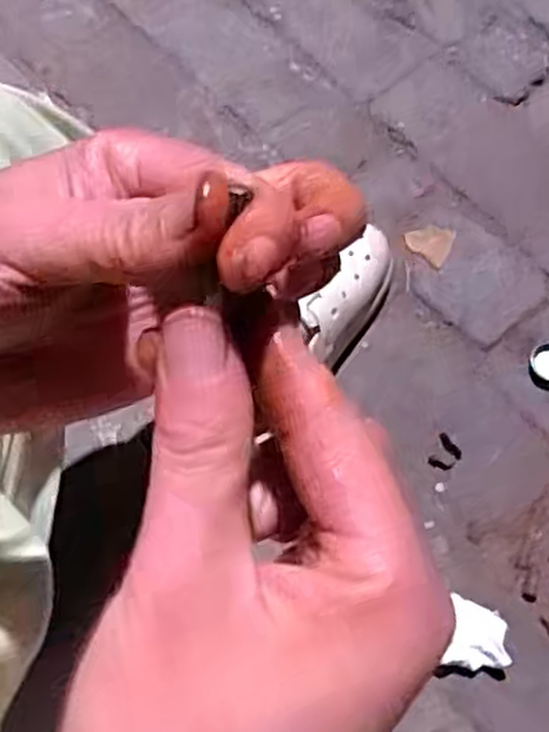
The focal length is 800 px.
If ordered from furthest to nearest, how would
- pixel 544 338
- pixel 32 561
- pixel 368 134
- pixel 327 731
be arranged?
pixel 368 134 > pixel 544 338 > pixel 32 561 > pixel 327 731

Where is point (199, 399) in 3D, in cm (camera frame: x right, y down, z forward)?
(-1.5, 0.7, 16.8)

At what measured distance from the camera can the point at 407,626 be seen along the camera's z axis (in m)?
0.161

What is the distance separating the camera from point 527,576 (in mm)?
750

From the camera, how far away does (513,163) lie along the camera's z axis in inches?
34.84

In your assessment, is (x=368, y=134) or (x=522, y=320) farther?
(x=368, y=134)

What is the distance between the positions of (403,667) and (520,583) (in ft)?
2.093

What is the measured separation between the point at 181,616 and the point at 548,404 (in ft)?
2.288

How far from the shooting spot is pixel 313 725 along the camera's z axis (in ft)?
0.513

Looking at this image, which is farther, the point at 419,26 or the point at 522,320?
the point at 419,26

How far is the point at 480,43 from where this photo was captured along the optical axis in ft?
3.090

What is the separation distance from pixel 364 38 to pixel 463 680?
0.717 m

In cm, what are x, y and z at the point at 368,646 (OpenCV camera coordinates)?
(1.8, 5.3, 16.0)

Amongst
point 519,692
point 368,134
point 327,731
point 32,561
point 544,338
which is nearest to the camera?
point 327,731

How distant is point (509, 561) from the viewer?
757mm

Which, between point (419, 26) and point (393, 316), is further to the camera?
point (419, 26)

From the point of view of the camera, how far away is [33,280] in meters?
0.181

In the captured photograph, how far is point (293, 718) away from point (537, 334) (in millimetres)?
717

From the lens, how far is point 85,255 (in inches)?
6.94

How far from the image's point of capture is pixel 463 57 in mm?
937

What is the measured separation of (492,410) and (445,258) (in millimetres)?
168

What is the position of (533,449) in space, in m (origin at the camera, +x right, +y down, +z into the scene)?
(0.252, 0.080, 0.784)
